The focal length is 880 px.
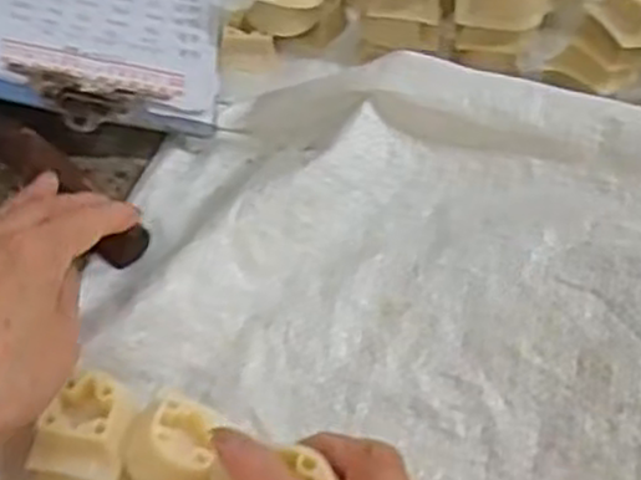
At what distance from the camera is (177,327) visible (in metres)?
0.404

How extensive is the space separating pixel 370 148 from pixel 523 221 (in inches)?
3.14

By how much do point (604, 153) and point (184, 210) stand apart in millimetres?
206

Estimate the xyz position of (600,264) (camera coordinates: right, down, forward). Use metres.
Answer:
(0.119, 0.010, 0.423)

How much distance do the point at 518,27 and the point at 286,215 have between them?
0.206 meters

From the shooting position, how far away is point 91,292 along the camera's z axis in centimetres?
41.2

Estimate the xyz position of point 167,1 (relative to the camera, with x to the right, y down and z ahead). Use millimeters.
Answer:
(-103, -159, 574)

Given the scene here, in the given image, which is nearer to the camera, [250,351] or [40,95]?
[250,351]

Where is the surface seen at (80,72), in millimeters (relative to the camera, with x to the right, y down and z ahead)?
(-138, -96, 487)

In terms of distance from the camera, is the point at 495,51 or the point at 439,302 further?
the point at 495,51

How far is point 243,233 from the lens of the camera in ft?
1.406

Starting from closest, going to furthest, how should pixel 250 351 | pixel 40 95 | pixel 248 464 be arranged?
pixel 248 464 < pixel 250 351 < pixel 40 95

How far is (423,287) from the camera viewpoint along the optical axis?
426mm

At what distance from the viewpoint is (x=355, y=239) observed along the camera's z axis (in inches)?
17.34

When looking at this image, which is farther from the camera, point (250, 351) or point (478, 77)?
point (478, 77)

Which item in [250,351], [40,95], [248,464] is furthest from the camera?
[40,95]

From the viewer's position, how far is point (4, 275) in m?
0.310

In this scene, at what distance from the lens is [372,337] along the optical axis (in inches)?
16.23

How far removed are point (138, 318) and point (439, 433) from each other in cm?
13.8

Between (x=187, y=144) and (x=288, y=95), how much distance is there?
64mm

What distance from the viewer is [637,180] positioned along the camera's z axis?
0.451m

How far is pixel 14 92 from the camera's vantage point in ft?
1.487

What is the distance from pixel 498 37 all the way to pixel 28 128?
0.286 meters
